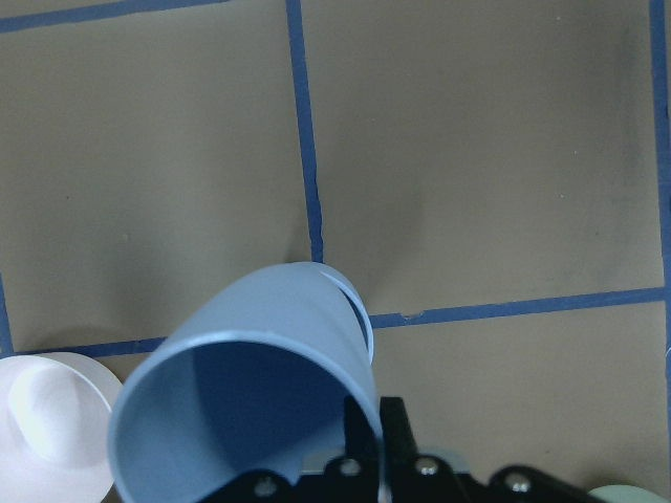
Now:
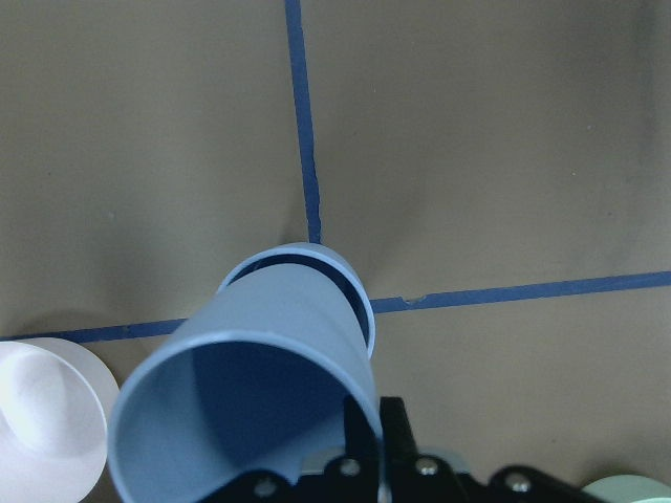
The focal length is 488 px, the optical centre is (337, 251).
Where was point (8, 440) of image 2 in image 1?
[23, 451]
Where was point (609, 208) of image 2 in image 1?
[596, 227]
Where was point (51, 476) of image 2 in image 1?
[64, 486]
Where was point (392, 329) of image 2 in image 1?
[391, 344]
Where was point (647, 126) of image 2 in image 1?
[630, 150]
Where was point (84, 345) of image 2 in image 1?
[97, 359]
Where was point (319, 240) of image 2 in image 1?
[321, 259]
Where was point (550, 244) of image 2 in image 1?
[541, 262]
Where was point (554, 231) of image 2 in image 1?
[544, 249]
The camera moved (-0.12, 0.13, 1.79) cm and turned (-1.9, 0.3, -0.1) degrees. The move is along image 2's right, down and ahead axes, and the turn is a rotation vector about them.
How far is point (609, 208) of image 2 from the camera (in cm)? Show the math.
Same point in image 1: (596, 227)
Lens distortion: small
Without the rotation = (596, 227) rotated by (1.9, -0.3, 0.1) degrees = (593, 211)
Parallax in x = 593 - 609 = -16 px
Pixels from centre = 593 - 337 = 256 px
Depth = (focal length * move right - pixels from centre * move ahead) / parallax = (488 * (-0.12) - 256 * 1.79) / (-16) = (-58.56 - 458.24) / (-16) = -516.8 / (-16) = 32.3 cm
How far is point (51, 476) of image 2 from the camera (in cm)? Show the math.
Same point in image 1: (64, 486)
Lens distortion: small
Without the rotation = (64, 486) rotated by (1.9, -0.3, 0.1) degrees = (64, 467)
Parallax in x = 64 - 51 = 13 px
Pixels from centre = 64 - 337 = -273 px
Depth = (focal length * move right - pixels from centre * move ahead) / parallax = (488 * (-0.12) - (-273) * 1.79) / 13 = (-58.56 - (-488.67)) / 13 = 430.11 / 13 = 33.1 cm
